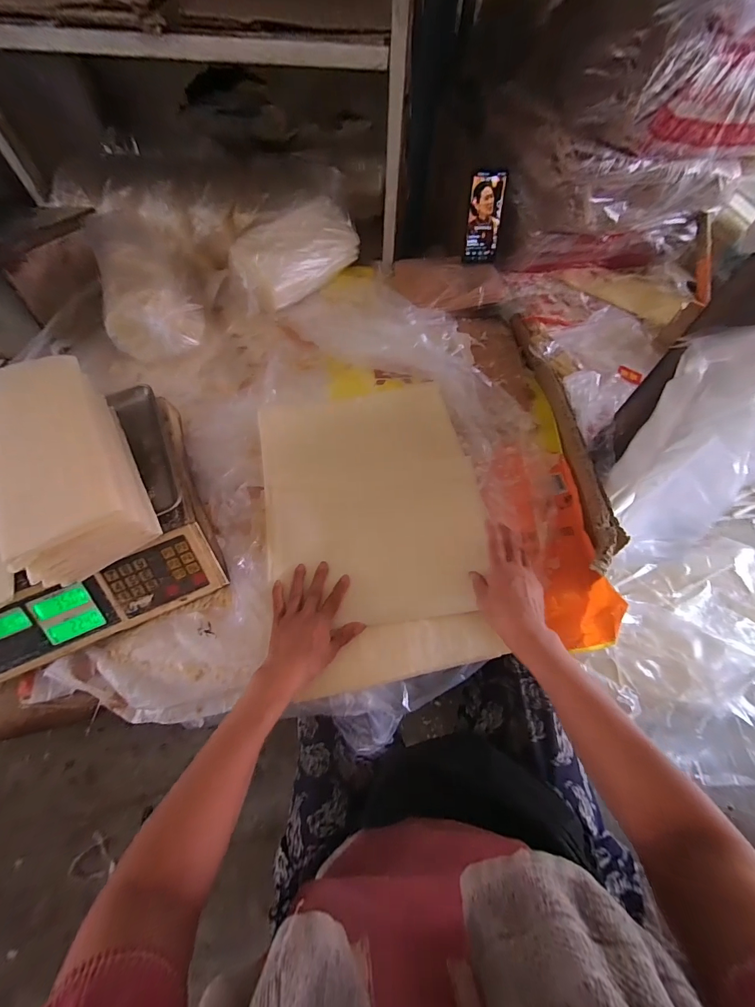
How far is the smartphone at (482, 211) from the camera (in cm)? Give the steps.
Edges: (491, 170), (477, 263)
Actual span across the view ≈ 19.6 cm
Span in the image = sqrt((491 - 477)^2 + (263 - 170)^2) = 94 px
Focal length ≈ 360 px
Distance from the camera = focal length * actual span / span in the image = 360 * 19.6 / 94 = 75.1 cm
